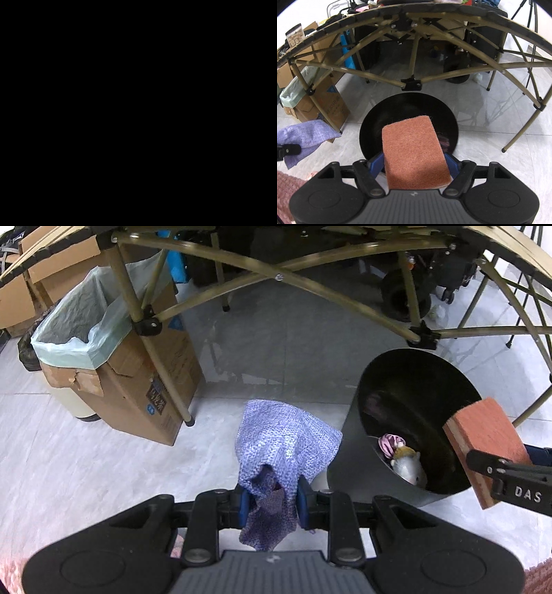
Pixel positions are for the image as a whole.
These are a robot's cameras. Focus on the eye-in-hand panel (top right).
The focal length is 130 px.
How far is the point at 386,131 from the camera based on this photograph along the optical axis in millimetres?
152

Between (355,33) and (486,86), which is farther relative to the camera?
(486,86)

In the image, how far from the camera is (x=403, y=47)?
1.153 meters

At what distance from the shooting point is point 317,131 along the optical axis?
0.198 metres

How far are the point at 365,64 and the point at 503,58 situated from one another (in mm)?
1414

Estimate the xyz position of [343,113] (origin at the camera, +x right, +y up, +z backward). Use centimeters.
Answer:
(-39.6, 6.0, -62.8)

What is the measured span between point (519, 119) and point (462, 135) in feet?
1.378

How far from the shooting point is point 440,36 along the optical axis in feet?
0.582

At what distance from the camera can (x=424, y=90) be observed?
0.744 meters

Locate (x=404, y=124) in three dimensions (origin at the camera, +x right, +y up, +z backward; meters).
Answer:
(-0.013, 0.000, -0.155)

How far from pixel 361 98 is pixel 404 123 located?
2.298 feet

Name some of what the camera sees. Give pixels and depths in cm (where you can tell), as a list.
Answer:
- table (432,10)
- orange sponge (412,152): 13.2 cm

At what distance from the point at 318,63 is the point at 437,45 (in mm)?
1098

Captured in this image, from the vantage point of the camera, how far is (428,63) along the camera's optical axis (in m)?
0.926

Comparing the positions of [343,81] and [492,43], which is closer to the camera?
[492,43]

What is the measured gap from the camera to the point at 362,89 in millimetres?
802

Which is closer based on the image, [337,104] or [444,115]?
[444,115]

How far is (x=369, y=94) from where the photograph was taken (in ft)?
2.510
